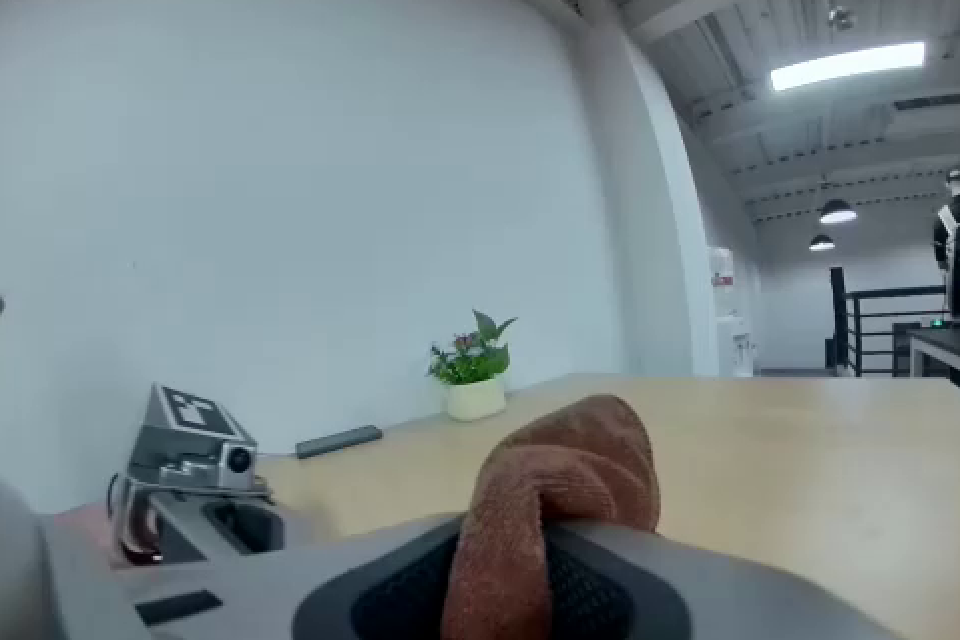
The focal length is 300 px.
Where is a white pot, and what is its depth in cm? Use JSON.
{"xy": [474, 400], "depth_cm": 61.6}
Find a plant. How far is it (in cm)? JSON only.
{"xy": [470, 350], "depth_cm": 60.5}
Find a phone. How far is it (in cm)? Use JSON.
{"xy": [338, 440], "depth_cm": 53.2}
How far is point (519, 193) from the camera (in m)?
0.918
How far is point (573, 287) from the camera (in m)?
1.068
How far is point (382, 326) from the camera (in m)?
0.650
